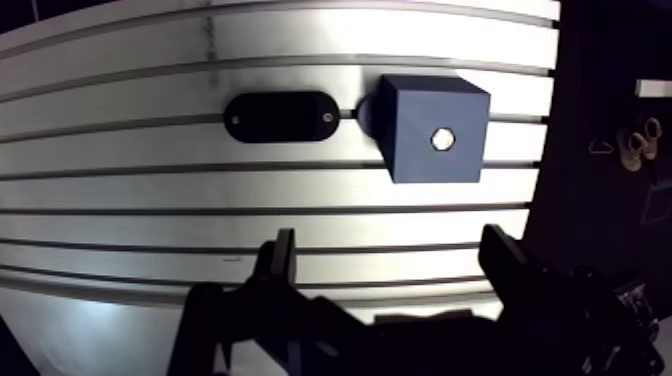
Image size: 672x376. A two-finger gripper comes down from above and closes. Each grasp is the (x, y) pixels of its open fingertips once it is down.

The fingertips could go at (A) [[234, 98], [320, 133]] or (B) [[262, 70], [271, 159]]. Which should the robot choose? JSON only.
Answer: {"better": "B", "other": "too_narrow"}

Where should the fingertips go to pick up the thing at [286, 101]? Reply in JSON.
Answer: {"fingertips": [[281, 79], [284, 149]]}

